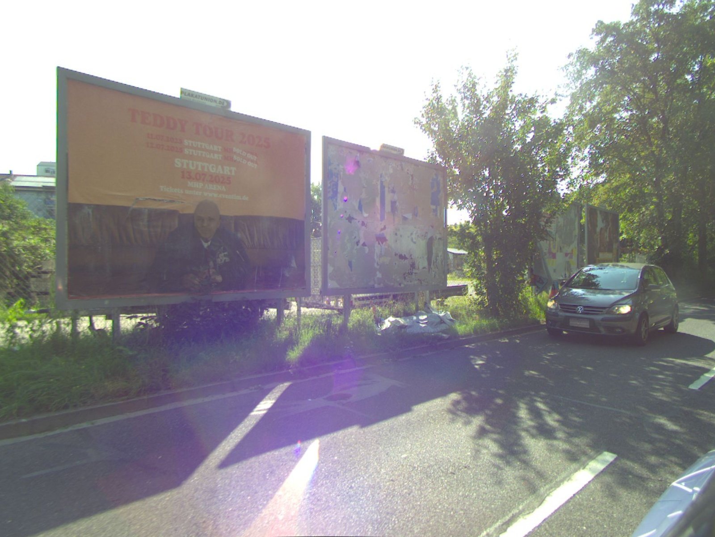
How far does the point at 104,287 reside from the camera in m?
5.35

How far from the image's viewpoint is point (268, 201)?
7032 millimetres

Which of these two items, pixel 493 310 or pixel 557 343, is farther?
pixel 493 310

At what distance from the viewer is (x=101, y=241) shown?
210 inches

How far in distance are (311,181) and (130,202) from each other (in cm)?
298

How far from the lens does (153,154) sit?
579cm

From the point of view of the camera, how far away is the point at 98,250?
531cm

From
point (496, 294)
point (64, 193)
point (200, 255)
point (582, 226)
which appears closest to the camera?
point (64, 193)

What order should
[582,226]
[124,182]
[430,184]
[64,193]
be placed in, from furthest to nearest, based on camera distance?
[582,226]
[430,184]
[124,182]
[64,193]

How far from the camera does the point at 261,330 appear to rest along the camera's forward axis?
268 inches

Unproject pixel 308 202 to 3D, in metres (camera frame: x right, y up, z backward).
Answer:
(-0.85, 1.09, -7.55)

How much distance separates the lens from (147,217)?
225 inches

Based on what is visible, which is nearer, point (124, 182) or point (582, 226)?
point (124, 182)

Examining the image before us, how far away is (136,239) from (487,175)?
8135mm

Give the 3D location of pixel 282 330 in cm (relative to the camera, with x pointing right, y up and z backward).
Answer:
(-120, -95, -705)

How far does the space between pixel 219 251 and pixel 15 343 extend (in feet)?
8.68

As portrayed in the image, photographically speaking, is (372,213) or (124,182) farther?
(372,213)

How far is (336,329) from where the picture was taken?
769 centimetres

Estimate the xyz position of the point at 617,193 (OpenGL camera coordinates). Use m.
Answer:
(15.58, 4.33, -27.65)

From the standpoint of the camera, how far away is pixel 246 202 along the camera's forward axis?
22.2 feet

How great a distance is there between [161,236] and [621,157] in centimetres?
2102

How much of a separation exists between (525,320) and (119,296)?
351 inches

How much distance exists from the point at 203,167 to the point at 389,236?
4.11 meters
